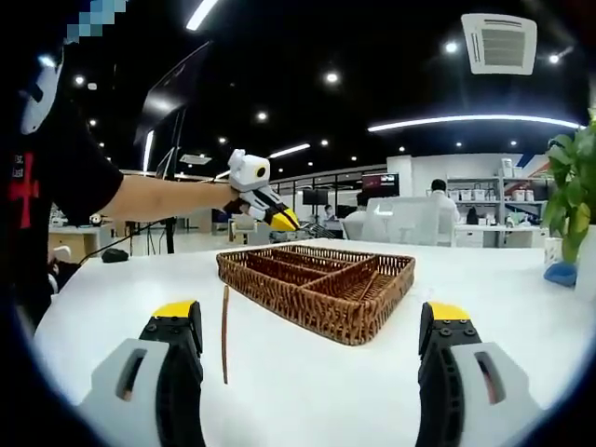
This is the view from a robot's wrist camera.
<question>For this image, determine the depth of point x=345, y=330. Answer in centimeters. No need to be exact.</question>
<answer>18cm</answer>
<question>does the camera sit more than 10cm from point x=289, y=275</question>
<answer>yes</answer>
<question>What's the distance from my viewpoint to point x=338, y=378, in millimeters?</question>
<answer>130mm</answer>
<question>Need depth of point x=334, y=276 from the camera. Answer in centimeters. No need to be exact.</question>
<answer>29cm</answer>
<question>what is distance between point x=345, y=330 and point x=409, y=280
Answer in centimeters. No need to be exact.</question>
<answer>19cm</answer>
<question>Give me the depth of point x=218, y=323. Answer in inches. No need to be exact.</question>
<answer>8in</answer>
